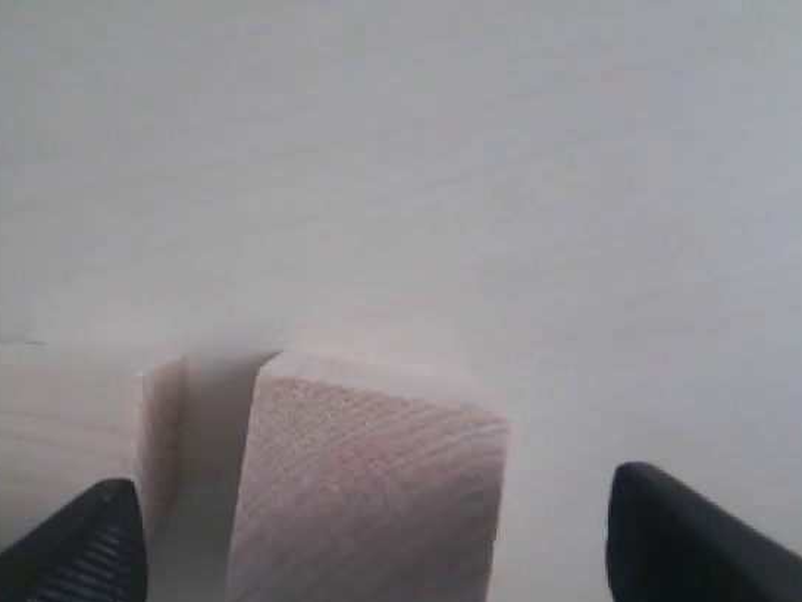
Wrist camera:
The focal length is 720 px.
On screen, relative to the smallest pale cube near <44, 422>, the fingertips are lower.
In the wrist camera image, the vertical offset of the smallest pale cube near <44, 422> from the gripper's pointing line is 3 millimetres up.
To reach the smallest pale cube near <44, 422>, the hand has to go left.
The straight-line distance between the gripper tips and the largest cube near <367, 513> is 16 millimetres.
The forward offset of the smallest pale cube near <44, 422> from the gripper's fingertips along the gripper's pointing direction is 32 millimetres.
